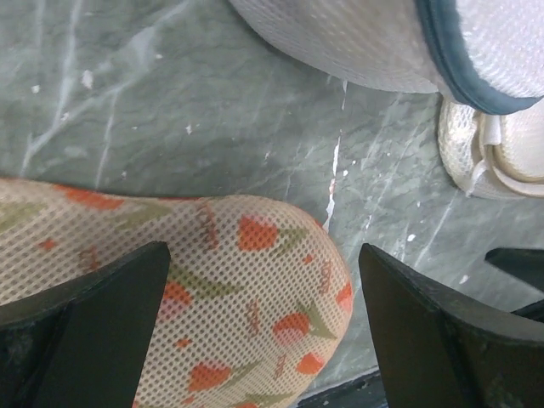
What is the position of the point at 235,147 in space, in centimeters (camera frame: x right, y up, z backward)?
(-2.0, 3.0, -19.8)

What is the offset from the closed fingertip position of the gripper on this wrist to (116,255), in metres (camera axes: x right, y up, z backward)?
(-0.061, -0.003, -0.002)

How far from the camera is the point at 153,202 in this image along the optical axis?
15.8 cm

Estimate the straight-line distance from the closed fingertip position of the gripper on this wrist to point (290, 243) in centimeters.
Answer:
3.5

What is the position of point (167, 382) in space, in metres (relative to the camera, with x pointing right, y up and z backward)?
(-0.049, -0.084, -0.172)

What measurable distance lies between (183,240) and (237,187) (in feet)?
0.191

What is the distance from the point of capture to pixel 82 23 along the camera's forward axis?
150 millimetres

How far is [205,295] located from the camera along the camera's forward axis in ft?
0.552

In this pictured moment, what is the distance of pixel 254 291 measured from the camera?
18.0 centimetres

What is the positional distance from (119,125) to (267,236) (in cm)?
8.6

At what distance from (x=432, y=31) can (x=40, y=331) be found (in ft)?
0.355

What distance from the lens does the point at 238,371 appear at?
0.625 feet

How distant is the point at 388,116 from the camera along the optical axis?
0.237 metres

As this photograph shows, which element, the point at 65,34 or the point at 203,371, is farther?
the point at 203,371

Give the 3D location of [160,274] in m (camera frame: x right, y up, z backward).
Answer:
(-0.043, -0.027, -0.140)

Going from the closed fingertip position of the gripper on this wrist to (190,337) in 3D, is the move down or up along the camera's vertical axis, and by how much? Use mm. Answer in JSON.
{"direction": "down", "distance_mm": 44}

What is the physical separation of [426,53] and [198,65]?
0.111 meters

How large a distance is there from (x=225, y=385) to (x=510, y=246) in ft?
1.072

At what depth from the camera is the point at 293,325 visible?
0.202 m

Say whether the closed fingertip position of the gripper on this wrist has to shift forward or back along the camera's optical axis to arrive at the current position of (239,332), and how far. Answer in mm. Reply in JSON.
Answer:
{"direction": "forward", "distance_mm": 33}

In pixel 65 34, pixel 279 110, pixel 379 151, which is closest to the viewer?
pixel 65 34

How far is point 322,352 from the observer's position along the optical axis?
0.224m

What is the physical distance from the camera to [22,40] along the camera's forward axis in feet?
0.471

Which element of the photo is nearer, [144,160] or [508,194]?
[144,160]

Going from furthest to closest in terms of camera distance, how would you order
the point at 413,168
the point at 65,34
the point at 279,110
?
the point at 413,168, the point at 279,110, the point at 65,34

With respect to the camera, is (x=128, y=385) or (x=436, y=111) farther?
(x=436, y=111)

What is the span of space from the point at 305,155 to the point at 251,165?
0.116 feet
